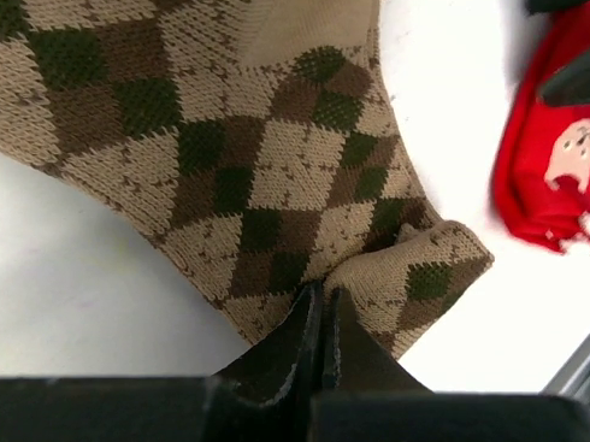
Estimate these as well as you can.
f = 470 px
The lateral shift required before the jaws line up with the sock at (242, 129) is 2.1 centimeters to the left.
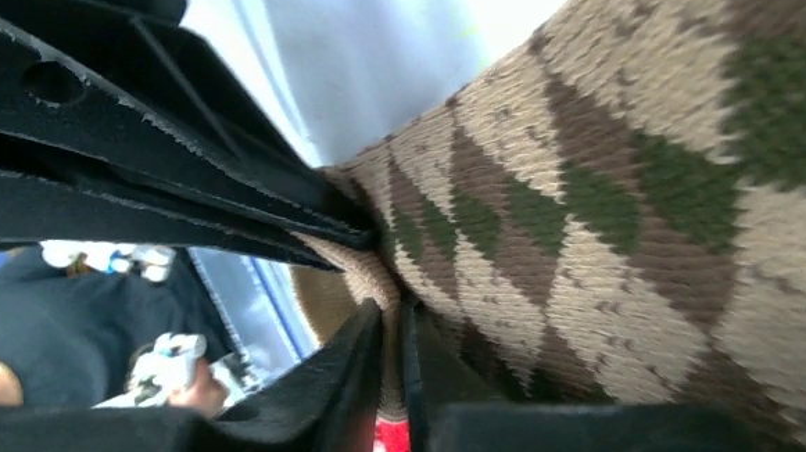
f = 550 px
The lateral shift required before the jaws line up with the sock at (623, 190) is 3.2 centimeters to the right.
